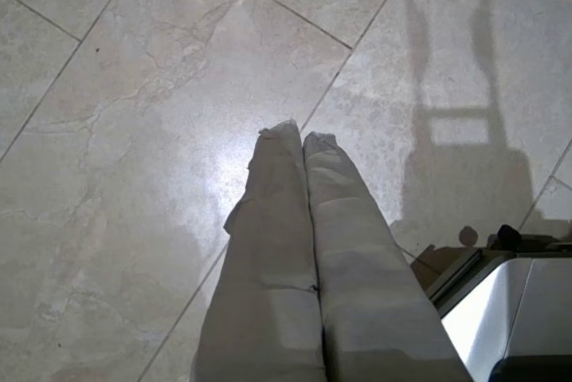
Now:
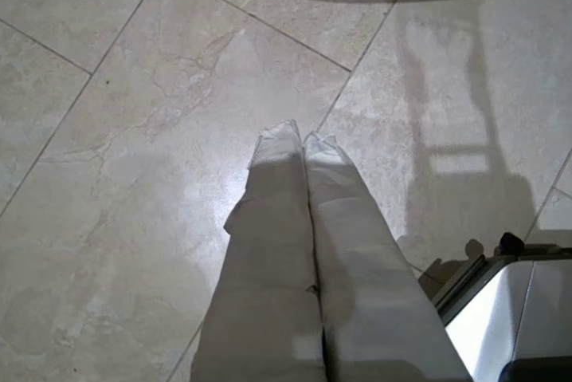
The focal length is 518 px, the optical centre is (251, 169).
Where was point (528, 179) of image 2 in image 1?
[527, 167]
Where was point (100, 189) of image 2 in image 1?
[88, 162]
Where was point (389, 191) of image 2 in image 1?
[386, 175]
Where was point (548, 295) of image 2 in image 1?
[544, 293]
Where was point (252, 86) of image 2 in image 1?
[249, 60]
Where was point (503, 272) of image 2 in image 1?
[501, 268]
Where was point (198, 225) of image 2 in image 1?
[188, 202]
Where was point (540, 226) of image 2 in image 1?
[536, 214]
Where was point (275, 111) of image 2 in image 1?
[271, 87]
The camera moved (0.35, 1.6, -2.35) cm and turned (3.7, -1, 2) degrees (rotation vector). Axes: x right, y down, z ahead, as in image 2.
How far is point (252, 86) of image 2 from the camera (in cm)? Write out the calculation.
In image 1: (249, 60)
Lens distortion: small
Without the rotation = (249, 60) rotated by (-3.7, 1, -2) degrees = (255, 94)
Parallax in y = 94 - 86 = 8 px, too small to triangulate
Depth by eye ≈ 78.9 cm
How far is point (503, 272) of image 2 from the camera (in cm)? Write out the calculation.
In image 1: (501, 268)
Lens distortion: small
Without the rotation = (501, 268) rotated by (-3.7, 1, -2) degrees = (520, 295)
Parallax in y = 295 - 272 = 23 px
Pixels from centre = 295 - 169 = 126 px
Depth = (focal length · move down - pixels from centre · move ahead) / parallax = (518 · 1.6 - 126 · (-2.35)) / 23 = (828.8 - (-296.1)) / 23 = 1124.9 / 23 = 48.9 cm
